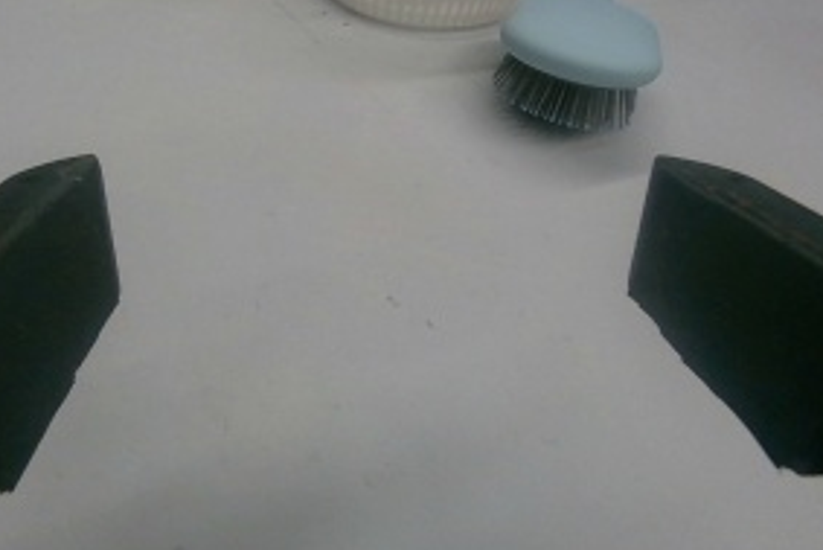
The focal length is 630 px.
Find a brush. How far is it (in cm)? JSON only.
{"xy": [580, 62], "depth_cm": 26.0}
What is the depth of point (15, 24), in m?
0.304
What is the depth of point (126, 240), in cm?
20.5
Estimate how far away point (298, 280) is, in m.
0.202
